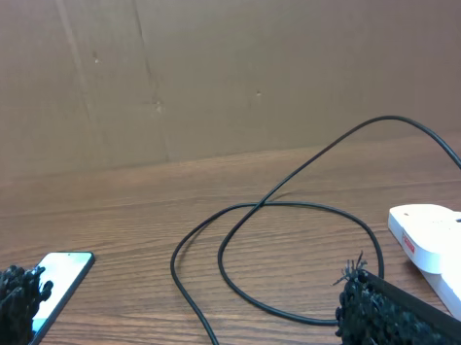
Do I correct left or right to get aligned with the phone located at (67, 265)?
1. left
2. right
1
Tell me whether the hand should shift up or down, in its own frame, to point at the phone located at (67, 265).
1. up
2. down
2
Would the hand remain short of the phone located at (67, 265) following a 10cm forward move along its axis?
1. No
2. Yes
2
